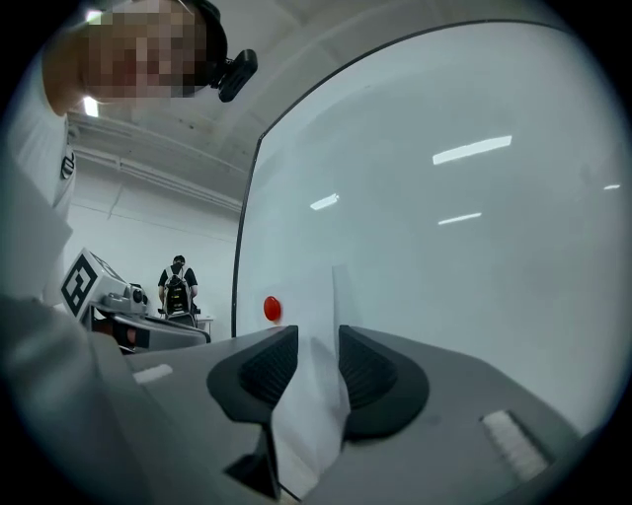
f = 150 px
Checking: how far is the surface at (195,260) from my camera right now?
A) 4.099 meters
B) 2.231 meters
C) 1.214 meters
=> B
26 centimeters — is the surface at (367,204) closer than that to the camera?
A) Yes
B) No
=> A
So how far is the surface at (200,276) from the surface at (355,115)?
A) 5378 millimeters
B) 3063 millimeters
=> B
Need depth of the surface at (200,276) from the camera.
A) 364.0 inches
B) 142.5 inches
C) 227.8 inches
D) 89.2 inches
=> D
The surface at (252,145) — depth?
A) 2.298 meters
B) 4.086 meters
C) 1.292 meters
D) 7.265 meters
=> A
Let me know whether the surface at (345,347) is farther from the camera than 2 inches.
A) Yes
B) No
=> A
